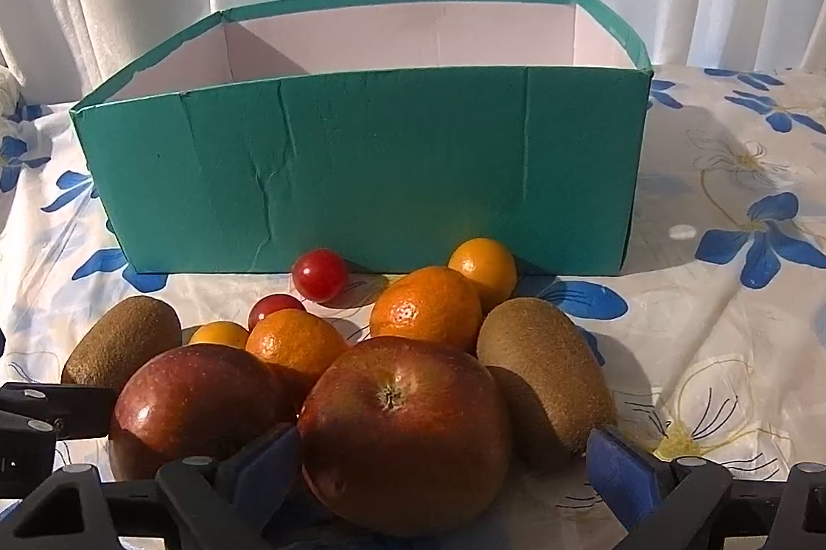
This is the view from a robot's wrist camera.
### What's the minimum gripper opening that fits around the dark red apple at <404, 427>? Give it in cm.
Roughly 6.3 cm.

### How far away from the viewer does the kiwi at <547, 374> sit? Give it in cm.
Roughly 18.3 cm.

